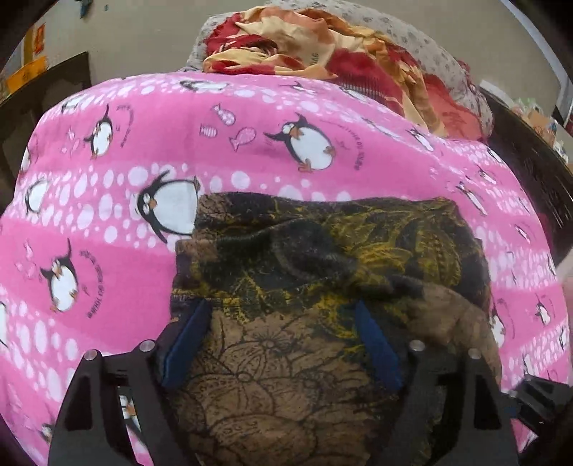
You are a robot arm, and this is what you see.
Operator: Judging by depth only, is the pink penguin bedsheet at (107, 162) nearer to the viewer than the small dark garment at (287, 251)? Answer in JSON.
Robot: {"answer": false}
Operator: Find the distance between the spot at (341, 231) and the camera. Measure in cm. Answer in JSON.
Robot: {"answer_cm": 12.2}
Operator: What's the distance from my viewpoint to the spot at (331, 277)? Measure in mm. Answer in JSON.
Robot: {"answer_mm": 109}
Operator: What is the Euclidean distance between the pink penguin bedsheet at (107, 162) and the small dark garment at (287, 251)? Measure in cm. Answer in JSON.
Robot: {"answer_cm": 17.2}
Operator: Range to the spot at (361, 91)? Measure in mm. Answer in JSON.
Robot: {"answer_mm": 480}
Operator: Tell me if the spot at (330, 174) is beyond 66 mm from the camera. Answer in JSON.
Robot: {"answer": true}
